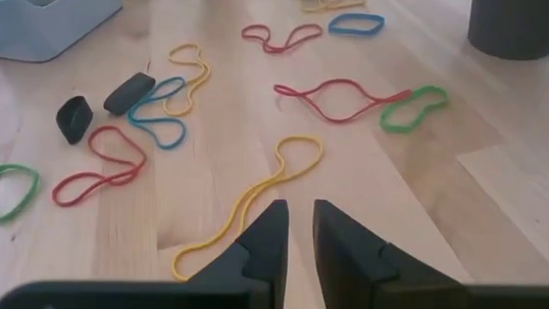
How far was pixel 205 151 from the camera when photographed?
0.290 metres

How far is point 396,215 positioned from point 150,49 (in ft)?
1.183

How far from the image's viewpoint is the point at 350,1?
46.1 cm

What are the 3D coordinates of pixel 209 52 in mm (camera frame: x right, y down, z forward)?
(-79, -124, 406)

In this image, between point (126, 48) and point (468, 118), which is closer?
point (468, 118)

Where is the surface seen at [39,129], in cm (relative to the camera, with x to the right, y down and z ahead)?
(-24.2, -2.6, 33.6)

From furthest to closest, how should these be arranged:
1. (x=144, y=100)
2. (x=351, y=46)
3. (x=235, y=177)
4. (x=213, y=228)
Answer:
(x=351, y=46)
(x=144, y=100)
(x=235, y=177)
(x=213, y=228)

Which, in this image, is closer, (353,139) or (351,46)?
(353,139)

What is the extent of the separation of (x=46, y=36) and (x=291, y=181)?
378mm

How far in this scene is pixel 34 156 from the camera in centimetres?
30.7

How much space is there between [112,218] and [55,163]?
0.099m

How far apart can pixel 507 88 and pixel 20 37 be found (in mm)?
542

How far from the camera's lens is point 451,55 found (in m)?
0.351

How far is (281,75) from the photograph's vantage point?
35.7 centimetres

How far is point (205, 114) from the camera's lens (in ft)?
1.066

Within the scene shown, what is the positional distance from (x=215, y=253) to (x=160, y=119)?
0.160 m

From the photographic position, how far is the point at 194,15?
480mm

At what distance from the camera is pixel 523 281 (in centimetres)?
19.1

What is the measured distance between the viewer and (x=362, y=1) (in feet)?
1.498

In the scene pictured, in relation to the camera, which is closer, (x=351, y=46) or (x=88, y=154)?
(x=88, y=154)

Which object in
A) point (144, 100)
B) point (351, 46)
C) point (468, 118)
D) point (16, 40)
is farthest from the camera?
point (16, 40)

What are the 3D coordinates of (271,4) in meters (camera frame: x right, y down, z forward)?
(-0.004, -0.215, 0.479)

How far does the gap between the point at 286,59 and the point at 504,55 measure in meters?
0.222
